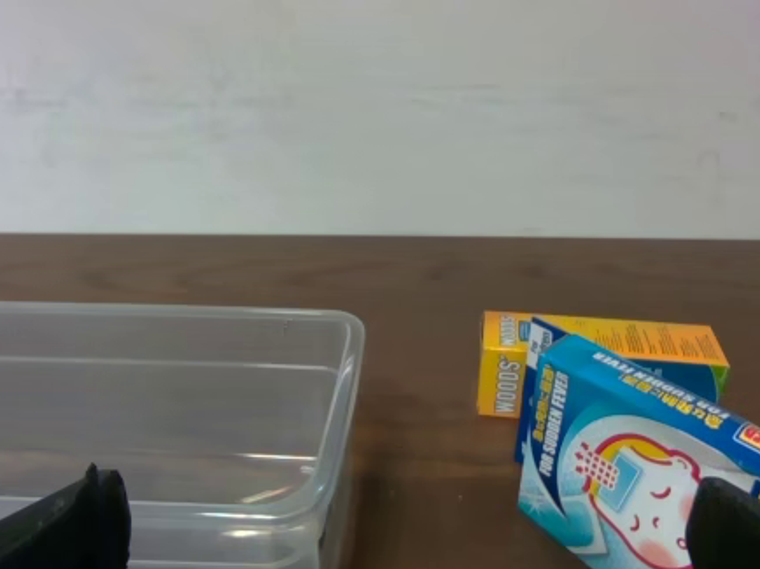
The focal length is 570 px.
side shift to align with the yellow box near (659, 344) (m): right: 0.148
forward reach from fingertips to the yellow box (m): 0.226
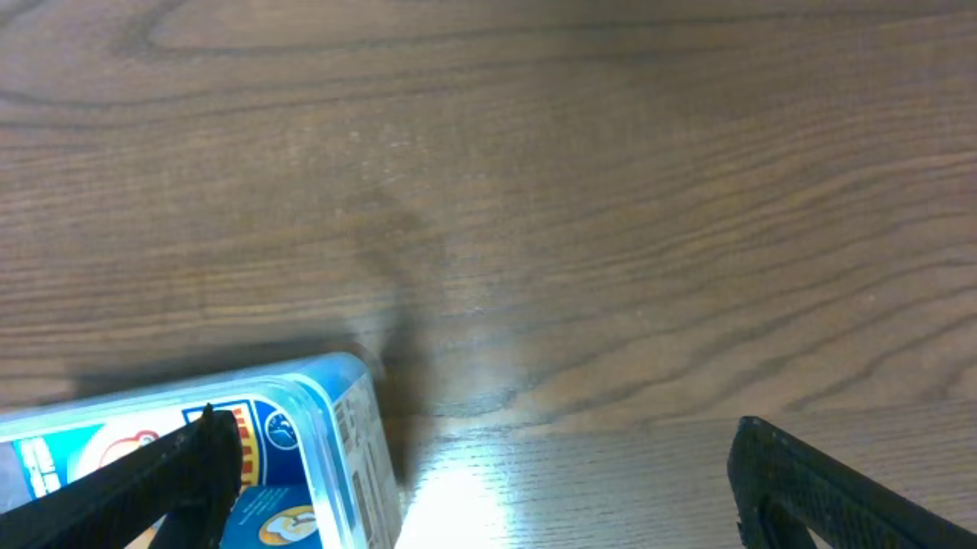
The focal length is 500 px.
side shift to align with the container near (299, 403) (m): left: 0.070
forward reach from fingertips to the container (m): 0.076
